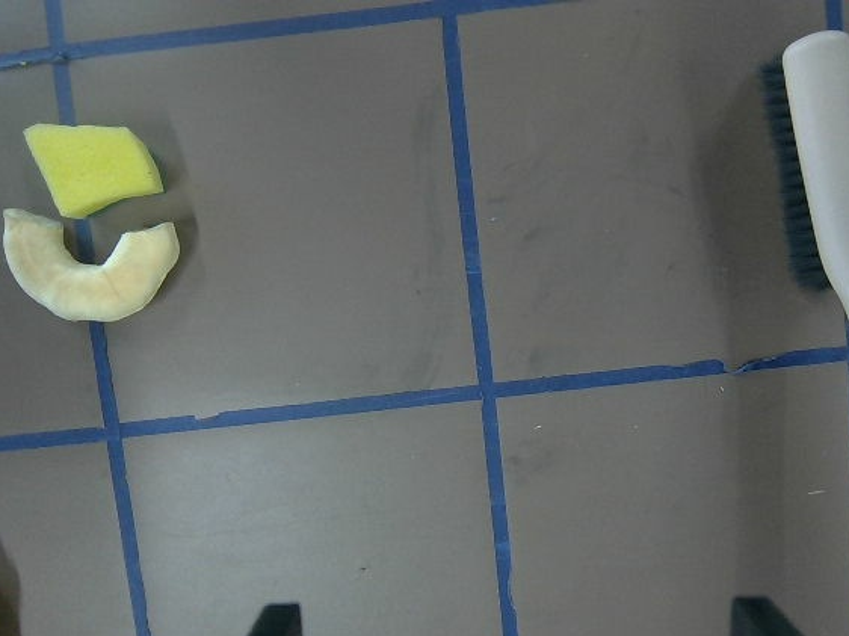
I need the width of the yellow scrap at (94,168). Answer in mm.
62 millimetres
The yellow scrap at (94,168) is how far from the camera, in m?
0.415 metres
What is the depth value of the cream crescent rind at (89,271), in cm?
42.4 centimetres
